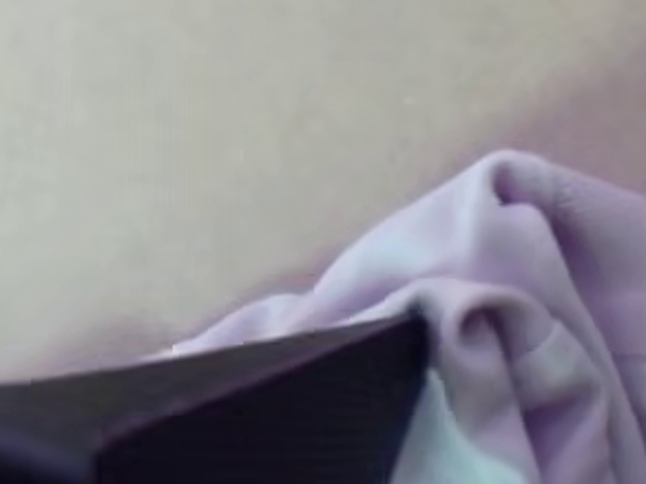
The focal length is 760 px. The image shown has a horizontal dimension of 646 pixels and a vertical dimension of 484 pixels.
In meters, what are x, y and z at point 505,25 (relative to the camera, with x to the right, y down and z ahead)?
(0.034, -0.042, 0.140)

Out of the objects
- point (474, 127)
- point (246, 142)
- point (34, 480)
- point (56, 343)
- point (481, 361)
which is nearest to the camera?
point (34, 480)

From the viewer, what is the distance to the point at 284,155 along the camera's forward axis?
0.526ft

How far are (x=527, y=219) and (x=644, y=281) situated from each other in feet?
0.082

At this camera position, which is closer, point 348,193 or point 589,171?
point 589,171

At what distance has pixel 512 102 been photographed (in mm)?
139

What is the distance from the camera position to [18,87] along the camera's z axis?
20.2cm

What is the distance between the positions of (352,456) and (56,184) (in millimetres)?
122

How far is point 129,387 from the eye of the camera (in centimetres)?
7.6

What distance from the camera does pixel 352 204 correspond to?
15.2 centimetres

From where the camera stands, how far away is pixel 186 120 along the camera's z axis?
173 mm

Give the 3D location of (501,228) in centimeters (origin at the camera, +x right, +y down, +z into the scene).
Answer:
(2.8, -0.2, 12.0)

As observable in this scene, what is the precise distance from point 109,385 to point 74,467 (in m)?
0.020

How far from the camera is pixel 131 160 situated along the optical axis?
0.180 meters

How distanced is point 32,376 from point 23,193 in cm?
4.8

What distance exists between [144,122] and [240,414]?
11.5 centimetres

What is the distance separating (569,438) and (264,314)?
2.58 inches

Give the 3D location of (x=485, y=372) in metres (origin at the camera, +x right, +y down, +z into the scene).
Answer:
(0.025, 0.021, 0.120)

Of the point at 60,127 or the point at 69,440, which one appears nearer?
the point at 69,440

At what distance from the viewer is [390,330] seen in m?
0.114

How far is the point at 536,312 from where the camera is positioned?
4.63 inches

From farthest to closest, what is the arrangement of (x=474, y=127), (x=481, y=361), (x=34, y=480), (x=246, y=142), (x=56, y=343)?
(x=56, y=343) > (x=246, y=142) > (x=474, y=127) > (x=481, y=361) > (x=34, y=480)

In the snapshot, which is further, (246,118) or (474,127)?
(246,118)
